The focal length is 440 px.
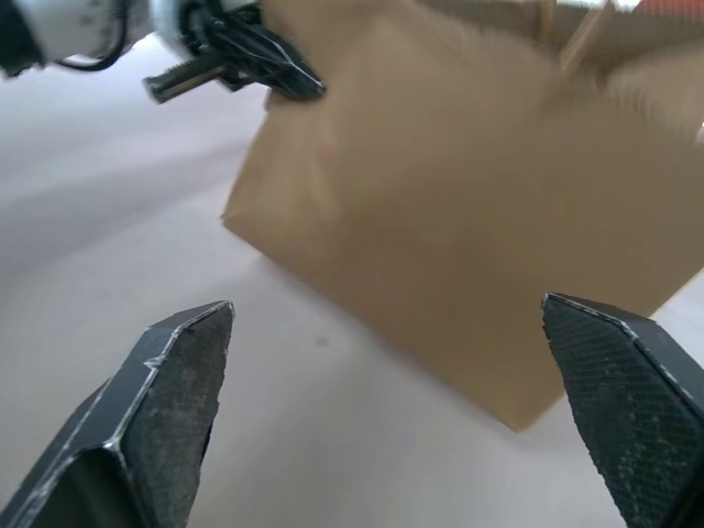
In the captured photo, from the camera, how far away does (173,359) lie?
0.071 m

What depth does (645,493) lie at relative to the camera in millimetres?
67

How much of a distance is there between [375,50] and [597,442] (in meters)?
0.185

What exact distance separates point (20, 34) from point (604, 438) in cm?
33.9

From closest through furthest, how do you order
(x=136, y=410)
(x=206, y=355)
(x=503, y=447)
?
(x=136, y=410) → (x=206, y=355) → (x=503, y=447)

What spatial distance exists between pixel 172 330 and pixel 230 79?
9.21 inches

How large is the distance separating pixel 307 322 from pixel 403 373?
0.217 feet

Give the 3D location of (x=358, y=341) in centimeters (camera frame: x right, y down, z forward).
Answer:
(0.8, 4.7, 26.1)

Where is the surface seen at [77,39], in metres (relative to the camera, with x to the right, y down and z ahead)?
(-0.171, -0.144, 0.273)

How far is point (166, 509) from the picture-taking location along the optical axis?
0.213ft

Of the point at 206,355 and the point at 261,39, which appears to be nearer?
the point at 206,355

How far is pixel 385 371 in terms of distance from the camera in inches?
9.67

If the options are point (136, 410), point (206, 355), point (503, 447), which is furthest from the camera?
point (503, 447)

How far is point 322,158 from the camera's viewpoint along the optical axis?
229 mm

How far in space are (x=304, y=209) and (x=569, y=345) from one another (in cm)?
17.2

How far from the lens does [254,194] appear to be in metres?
0.261

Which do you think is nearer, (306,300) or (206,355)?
(206,355)

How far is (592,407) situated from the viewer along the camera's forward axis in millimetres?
81

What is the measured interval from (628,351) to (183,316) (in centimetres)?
7.9

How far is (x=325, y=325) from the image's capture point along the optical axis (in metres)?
0.269

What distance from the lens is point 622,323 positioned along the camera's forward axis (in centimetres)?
7.4

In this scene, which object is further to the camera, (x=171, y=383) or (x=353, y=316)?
(x=353, y=316)

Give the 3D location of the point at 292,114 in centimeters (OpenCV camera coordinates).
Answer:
(-3.0, -8.4, 24.4)
